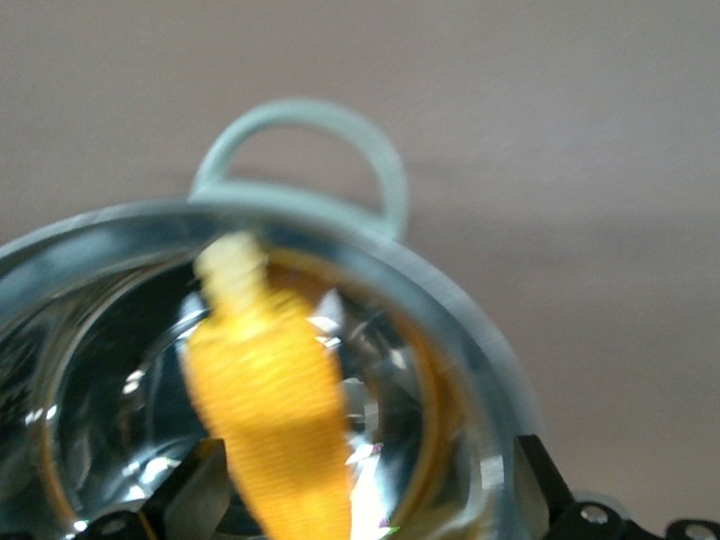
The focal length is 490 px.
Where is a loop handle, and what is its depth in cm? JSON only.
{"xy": [314, 138], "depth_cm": 28.1}
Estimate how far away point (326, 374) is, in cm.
18.8
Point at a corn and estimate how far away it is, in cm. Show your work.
Pixel: (270, 415)
Endpoints: (206, 425), (339, 383)
Size in pixels = √((339 - 206)² + (425 - 383)²) = 139 px
Physical size ≈ 5.5 cm
Distance from the camera = focal length × physical size / size in pixels = 490 × 5.5 / 139 = 19.4 cm
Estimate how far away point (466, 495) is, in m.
0.219
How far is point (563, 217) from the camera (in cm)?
31.1
